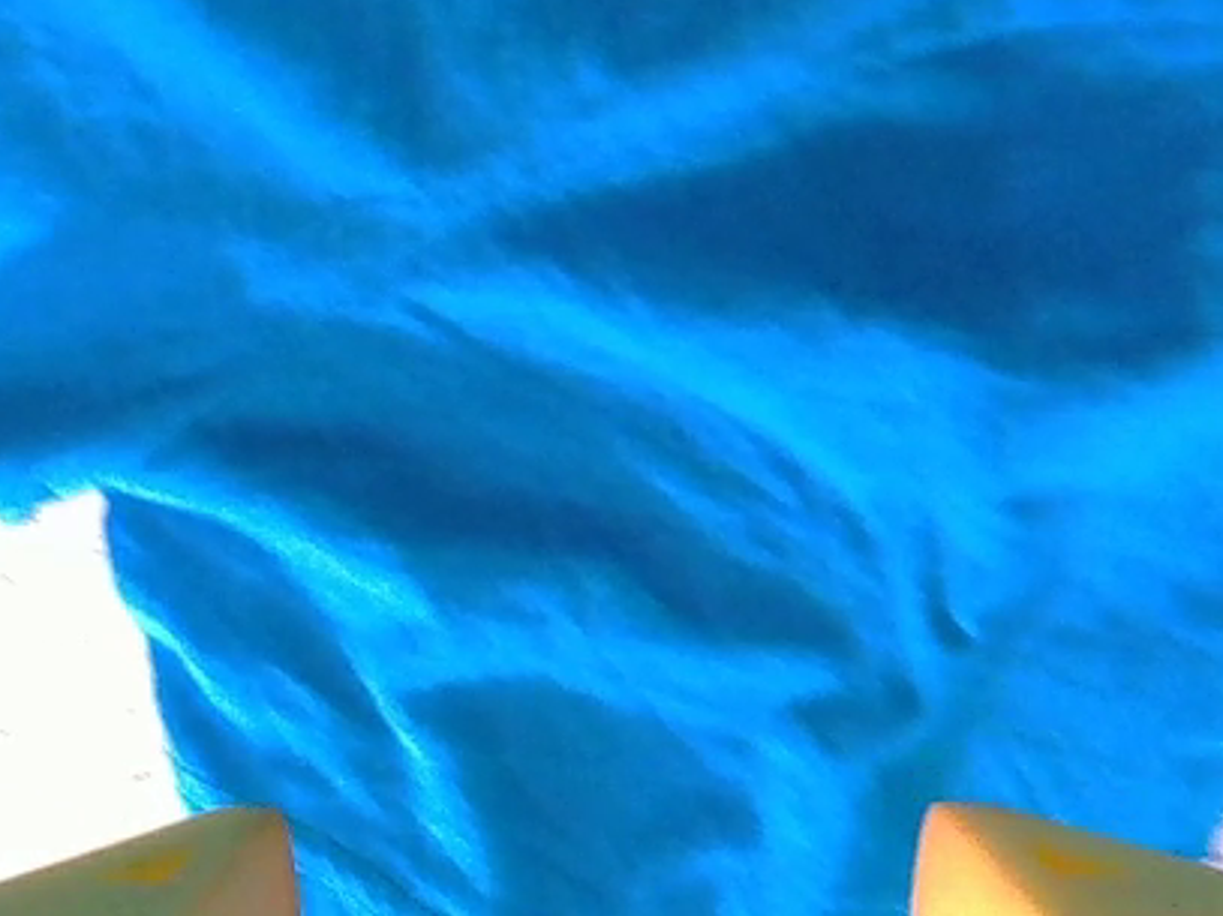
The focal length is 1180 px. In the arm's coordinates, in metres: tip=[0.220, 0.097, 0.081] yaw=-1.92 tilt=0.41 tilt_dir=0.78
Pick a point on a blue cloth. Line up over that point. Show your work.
Blue cloth: at (746, 274)
Where the gripper would land: (797, 549)
Offset right in the picture ≈ -0.006 m
Offset up in the picture ≈ 0.037 m
Picture right, in the arm's axes = (cos(yaw), sin(yaw)) = (cos(-1.92), sin(-1.92)) = (-0.342, -0.940)
Picture up, in the arm's axes = (-sin(yaw), cos(yaw)) = (0.940, -0.342)
Move = offset right · picture right + offset up · picture up = -0.006 · (-0.342, -0.940) + 0.037 · (0.940, -0.342) = (0.037, -0.007) m
New position = tip + move = (0.220, 0.097) + (0.037, -0.007) = (0.257, 0.090) m
Length of the move = √(0.037² + (-0.007)²) = 0.038 m
Lined up before moving (within 0.02 m)? 0.038 ≥ 0.02, so no
